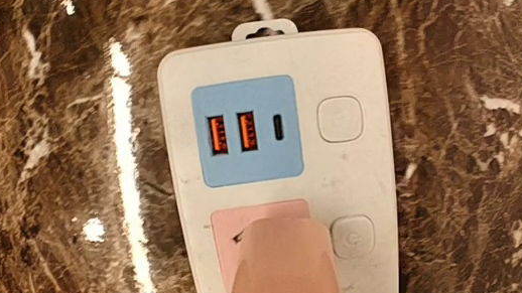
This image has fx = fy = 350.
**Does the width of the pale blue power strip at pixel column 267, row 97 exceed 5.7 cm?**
No.

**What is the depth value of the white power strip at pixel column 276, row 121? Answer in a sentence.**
The white power strip at pixel column 276, row 121 has a depth from the camera of 11.7 cm.

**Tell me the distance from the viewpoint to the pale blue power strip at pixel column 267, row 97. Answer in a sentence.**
The distance from the camera to the pale blue power strip at pixel column 267, row 97 comes out to 11.6 cm.

